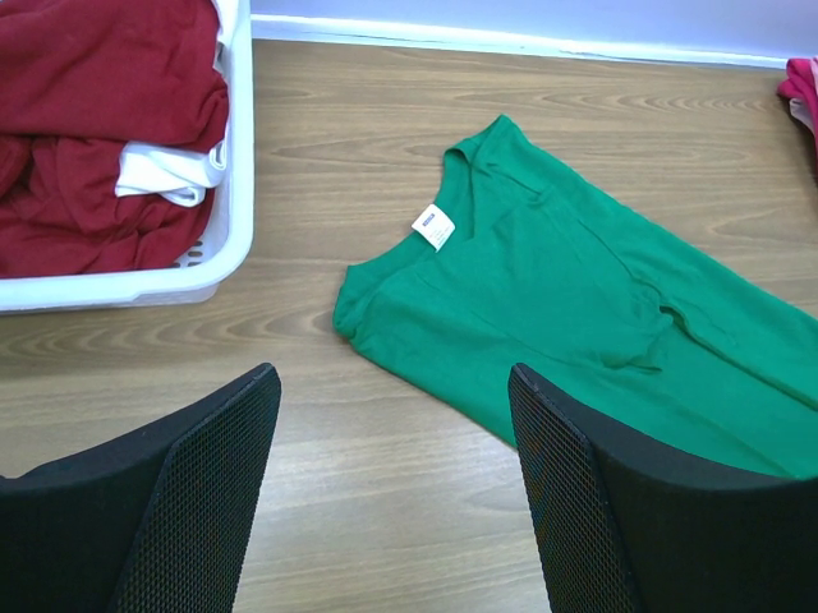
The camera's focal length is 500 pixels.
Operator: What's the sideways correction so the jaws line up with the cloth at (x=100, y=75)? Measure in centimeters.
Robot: left by 19.6
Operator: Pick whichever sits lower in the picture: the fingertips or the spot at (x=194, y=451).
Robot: The spot at (x=194, y=451).
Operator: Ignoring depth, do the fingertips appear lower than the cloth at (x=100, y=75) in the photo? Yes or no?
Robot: Yes.
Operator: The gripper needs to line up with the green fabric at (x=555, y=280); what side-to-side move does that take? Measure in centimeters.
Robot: right by 13.1
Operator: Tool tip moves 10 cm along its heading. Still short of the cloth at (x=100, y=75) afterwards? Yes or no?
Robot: Yes.
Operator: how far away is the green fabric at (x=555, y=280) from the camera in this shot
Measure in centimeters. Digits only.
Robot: 43.4
